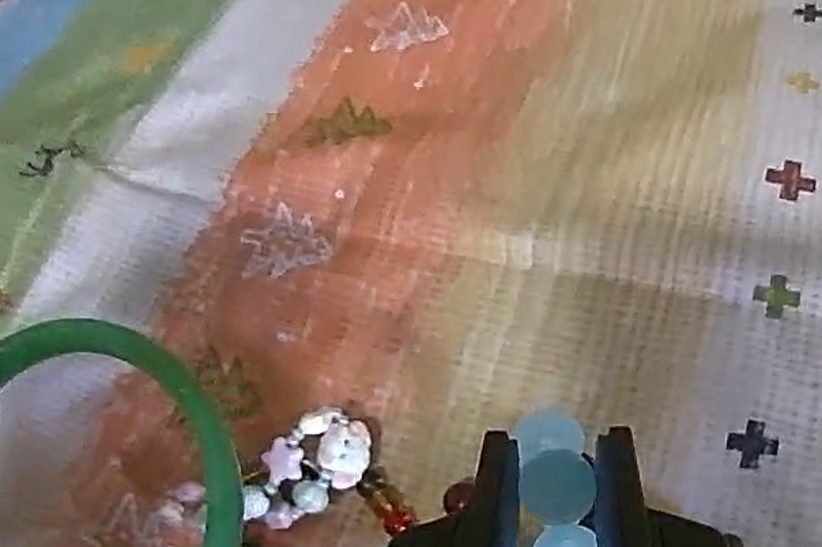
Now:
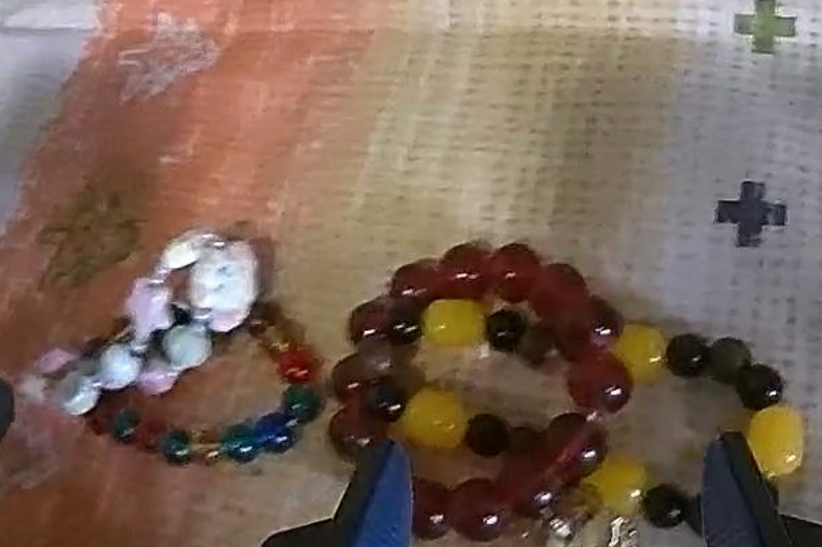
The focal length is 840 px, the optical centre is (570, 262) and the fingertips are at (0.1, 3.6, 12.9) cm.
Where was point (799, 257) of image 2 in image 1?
[785, 481]
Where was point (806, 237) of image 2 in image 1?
[792, 466]
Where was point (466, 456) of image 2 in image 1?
out of view
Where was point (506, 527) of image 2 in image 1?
out of view
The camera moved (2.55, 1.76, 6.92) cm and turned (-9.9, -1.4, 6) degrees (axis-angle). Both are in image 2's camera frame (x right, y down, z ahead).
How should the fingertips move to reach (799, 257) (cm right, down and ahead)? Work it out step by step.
In image 1: (785, 481)
Lens distortion: too large to triangulate
Depth ~ 18.7 cm
Right of the camera = (x - centre x) * depth / focal length = (799 - 570) * 18.7 / 840 = 5.1 cm
Down from the camera = (y - centre y) * depth / focal length = (257 - 262) * 18.7 / 840 = -0.1 cm
From the fingertips = (right, down, depth) - fingertips = (5.1, -0.1, 18.7) - (0.1, 3.6, 12.9) = (5.0, -3.7, 5.8) cm
Would closing now pinch that exact spot? no
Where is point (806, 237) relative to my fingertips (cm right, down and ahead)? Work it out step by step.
In image 1: (792, 466)
Lens distortion: too large to triangulate
Depth ~ 18.8 cm
Right of the camera = (x - centre x) * depth / focal length = (806 - 570) * 18.8 / 840 = 5.3 cm
Down from the camera = (y - centre y) * depth / focal length = (237 - 262) * 18.8 / 840 = -0.6 cm
From the fingertips = (right, down, depth) - fingertips = (5.3, -0.6, 18.8) - (0.1, 3.6, 12.9) = (5.2, -4.2, 5.9) cm
Would closing now pinch that exact spot? no
